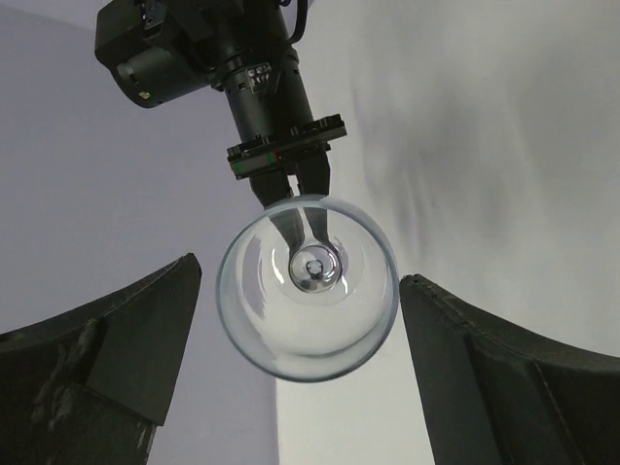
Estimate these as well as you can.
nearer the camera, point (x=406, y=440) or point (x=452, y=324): Point (x=452, y=324).
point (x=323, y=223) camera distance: 16.7 centimeters.
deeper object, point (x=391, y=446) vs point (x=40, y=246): Point (x=40, y=246).
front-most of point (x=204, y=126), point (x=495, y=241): Point (x=495, y=241).
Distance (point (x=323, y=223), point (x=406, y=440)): 30.1 centimeters.
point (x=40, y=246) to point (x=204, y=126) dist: 34.1 centimeters.
